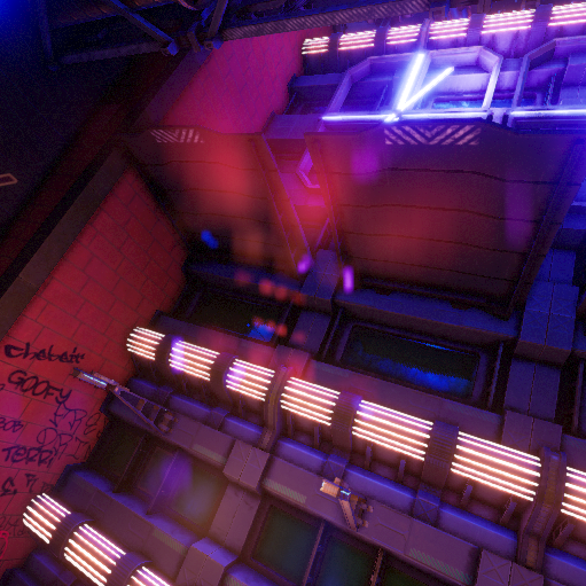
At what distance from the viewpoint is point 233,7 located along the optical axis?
24.9 ft

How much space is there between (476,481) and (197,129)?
834 cm

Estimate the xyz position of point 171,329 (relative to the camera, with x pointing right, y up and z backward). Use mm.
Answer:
(-3569, -1092, -10499)

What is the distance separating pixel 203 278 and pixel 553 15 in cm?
1345

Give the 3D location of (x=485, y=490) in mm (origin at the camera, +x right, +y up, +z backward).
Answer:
(3435, -3550, -6575)

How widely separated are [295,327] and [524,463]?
5658mm

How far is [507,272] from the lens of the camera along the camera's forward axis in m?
7.56

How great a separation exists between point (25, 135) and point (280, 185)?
21.1ft

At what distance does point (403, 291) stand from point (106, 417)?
868cm

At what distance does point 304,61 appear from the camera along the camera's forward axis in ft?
51.7

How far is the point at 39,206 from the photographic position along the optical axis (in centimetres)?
862

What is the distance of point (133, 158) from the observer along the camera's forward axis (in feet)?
29.6

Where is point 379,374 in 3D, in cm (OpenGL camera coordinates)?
(203, -196, -877)

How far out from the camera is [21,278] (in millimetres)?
7181

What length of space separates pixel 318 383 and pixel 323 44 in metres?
13.8

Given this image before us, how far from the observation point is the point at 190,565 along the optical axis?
7037 millimetres

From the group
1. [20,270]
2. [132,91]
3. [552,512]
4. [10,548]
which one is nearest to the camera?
[552,512]

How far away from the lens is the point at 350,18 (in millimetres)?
6042

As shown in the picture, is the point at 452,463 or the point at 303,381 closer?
the point at 452,463

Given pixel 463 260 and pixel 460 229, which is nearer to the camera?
pixel 460 229

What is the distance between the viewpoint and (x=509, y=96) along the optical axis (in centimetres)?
1247

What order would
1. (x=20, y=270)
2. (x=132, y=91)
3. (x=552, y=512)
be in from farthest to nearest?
(x=132, y=91) → (x=20, y=270) → (x=552, y=512)

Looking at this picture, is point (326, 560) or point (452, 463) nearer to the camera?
point (452, 463)
